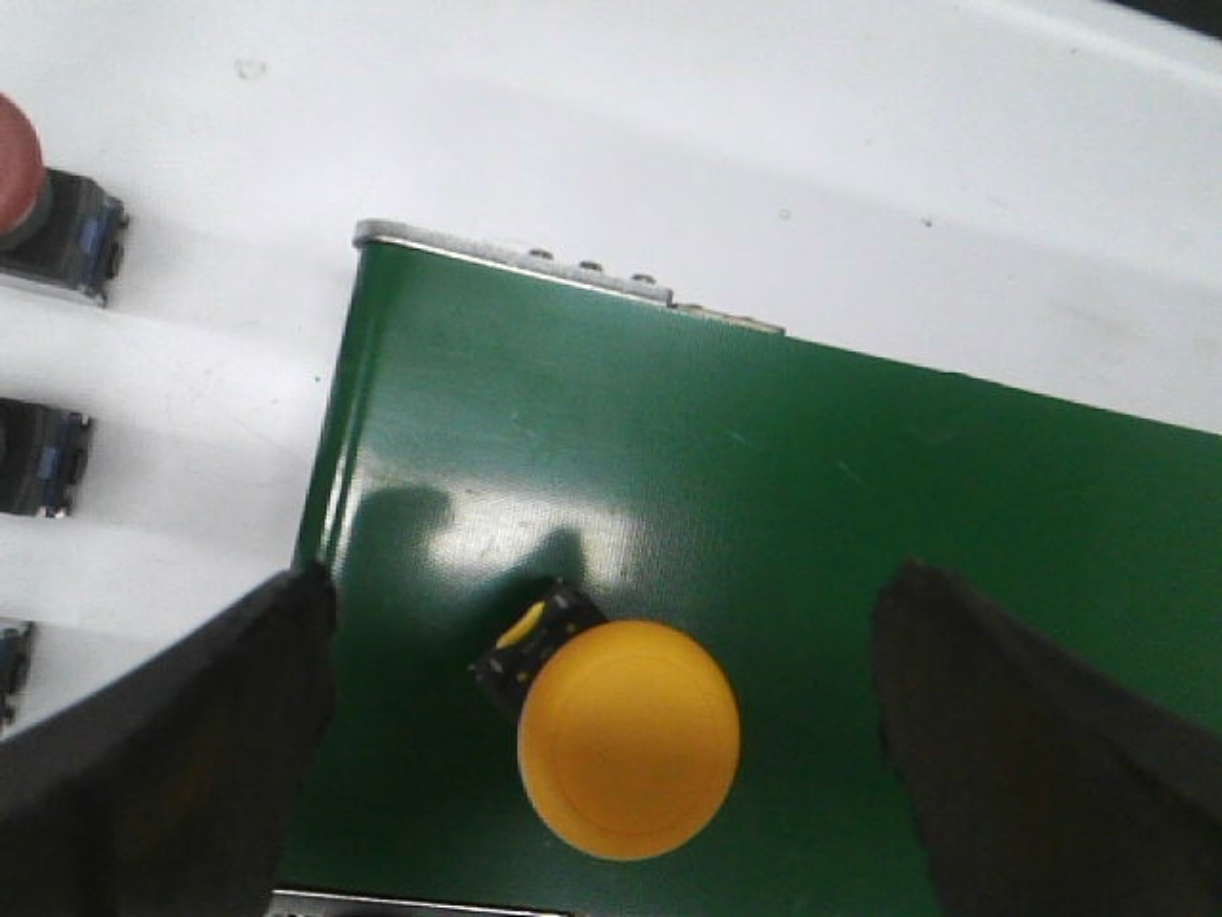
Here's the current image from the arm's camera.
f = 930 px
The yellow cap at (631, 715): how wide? About 3.8 cm, judging by the image.
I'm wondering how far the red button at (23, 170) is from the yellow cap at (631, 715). Approximately 17.6 cm.
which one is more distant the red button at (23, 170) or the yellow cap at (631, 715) The red button is more distant.
